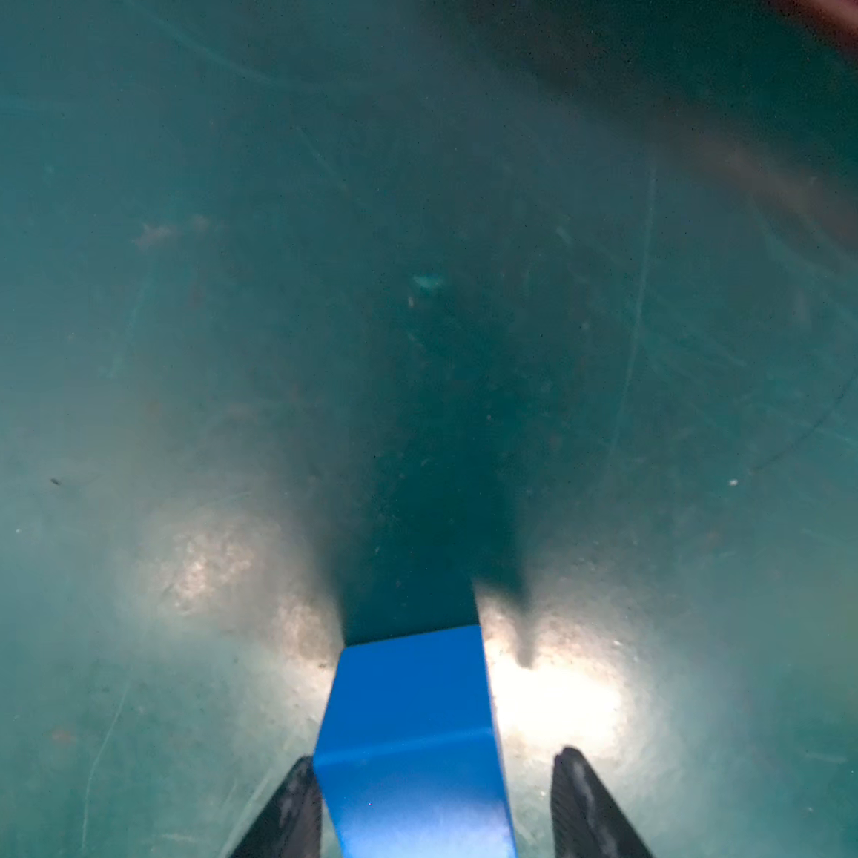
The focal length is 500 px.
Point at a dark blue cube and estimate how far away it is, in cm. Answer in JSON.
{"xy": [414, 755], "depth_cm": 8.0}
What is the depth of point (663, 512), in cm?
9.7
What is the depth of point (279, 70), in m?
0.075
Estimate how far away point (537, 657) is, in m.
0.108
